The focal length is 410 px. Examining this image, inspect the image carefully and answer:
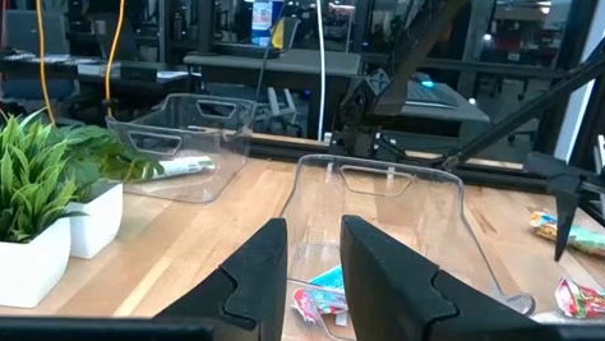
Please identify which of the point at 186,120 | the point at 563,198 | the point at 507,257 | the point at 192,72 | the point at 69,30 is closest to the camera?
the point at 563,198

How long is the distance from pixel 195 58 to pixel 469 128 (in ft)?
2.393

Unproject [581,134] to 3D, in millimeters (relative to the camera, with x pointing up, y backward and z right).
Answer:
(61, -730, 465)

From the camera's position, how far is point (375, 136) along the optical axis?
0.757 m

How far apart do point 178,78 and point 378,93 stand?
152.6cm

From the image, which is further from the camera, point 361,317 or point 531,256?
point 531,256

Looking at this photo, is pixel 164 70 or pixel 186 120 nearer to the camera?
pixel 186 120

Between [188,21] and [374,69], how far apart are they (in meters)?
2.727

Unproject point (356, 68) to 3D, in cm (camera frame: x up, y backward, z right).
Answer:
(27.3, -111.4, 14.2)

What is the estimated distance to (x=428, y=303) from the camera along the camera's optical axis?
0.064m

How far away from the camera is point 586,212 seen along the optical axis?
2.302 ft

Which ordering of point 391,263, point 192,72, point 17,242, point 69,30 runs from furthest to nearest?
point 69,30 → point 192,72 → point 17,242 → point 391,263

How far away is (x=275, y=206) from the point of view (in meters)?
0.598

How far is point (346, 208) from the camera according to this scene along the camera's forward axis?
55.1 centimetres

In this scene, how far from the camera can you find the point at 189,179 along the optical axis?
58.1 centimetres

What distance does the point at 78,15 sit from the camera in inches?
128.01

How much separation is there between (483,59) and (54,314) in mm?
3599

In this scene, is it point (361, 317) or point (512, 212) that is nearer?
point (361, 317)

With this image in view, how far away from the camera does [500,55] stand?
3374 millimetres

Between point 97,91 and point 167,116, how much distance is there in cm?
174.4

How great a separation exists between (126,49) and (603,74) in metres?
3.209

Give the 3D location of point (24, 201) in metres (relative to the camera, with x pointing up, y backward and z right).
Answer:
(-0.025, -0.311, -0.222)

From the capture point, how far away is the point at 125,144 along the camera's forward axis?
1.672 ft
